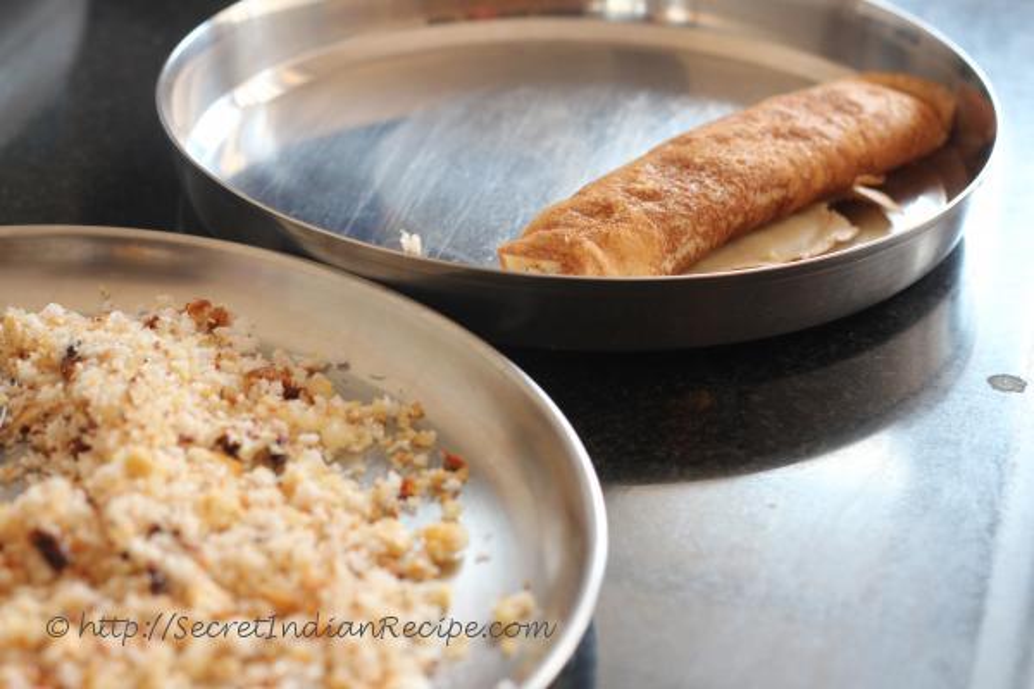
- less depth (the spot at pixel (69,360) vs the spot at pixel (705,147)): the spot at pixel (69,360)
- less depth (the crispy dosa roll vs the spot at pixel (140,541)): the spot at pixel (140,541)
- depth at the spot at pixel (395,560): 0.515 m
